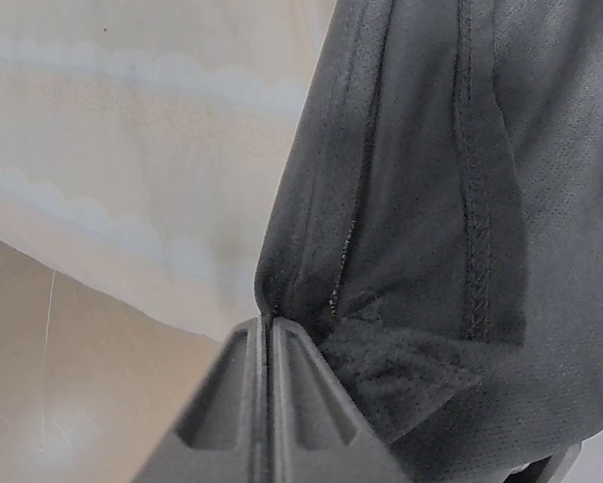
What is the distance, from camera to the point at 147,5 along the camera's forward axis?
115 mm

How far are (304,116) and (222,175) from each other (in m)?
0.042

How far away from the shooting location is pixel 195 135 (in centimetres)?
12.3

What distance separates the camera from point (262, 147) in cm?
12.3

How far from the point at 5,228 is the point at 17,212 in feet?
0.079

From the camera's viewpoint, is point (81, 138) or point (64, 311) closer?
point (81, 138)

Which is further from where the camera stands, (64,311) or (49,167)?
(64,311)

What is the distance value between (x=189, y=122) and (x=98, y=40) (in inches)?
2.91

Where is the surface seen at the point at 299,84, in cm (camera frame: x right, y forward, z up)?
(0.0, 11.8, 6.3)

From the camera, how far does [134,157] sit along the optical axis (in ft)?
0.414

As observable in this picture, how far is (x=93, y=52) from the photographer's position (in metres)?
0.119

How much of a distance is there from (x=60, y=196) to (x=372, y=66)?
0.512 ft

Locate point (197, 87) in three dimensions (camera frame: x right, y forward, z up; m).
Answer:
(-0.045, 0.120, 0.065)

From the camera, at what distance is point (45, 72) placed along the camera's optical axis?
12.2cm

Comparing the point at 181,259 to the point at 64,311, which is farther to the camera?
the point at 64,311

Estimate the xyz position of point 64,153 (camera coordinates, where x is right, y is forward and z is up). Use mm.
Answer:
(-118, 128, 38)

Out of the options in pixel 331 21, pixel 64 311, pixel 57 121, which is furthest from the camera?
pixel 64 311

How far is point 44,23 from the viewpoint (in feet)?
0.387

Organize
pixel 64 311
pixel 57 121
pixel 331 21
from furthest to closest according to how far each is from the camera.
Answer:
pixel 64 311
pixel 57 121
pixel 331 21

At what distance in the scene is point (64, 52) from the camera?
12.0cm

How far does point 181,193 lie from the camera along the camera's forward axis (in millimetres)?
128

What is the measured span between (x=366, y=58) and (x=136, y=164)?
0.350 ft

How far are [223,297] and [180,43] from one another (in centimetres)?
11.5
